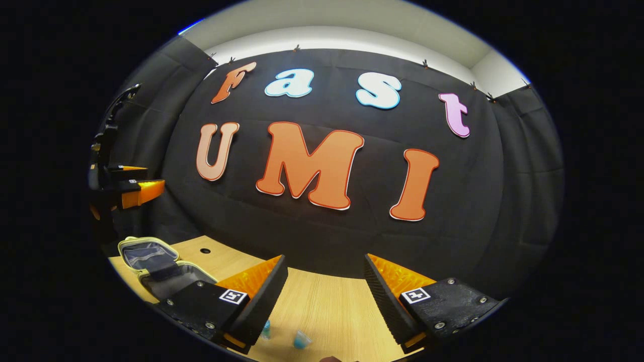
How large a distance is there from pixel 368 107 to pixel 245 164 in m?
0.544

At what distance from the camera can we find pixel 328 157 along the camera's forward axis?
1.768 feet

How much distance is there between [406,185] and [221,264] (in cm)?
83.4

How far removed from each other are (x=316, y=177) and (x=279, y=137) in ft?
0.737

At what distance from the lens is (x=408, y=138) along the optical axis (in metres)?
0.516

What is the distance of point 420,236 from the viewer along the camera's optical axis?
533mm

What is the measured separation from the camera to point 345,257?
0.583m

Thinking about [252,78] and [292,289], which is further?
[252,78]

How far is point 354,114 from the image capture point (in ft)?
1.760

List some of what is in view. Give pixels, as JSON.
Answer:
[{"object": "black cloth wall", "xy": [503, 211]}, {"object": "suitcase", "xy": [151, 262]}]

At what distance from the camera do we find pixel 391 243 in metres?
0.550

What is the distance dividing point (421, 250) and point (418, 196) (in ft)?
0.893

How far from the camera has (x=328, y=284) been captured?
55.8 centimetres

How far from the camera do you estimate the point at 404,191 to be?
0.523m

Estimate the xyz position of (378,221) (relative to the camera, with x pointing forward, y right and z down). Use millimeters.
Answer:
(543, 191, 147)

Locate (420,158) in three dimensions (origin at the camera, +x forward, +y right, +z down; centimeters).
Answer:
(51.2, 35.1, -11.6)

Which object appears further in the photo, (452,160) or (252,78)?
(252,78)
